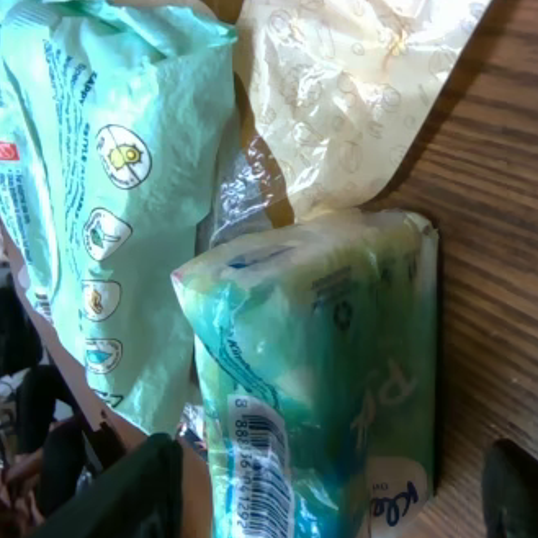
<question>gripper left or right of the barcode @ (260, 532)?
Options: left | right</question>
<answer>right</answer>
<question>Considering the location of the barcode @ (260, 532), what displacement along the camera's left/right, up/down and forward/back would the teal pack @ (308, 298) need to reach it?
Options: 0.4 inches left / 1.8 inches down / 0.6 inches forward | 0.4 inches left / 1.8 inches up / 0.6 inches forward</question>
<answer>0.4 inches left / 1.8 inches down / 0.6 inches forward</answer>
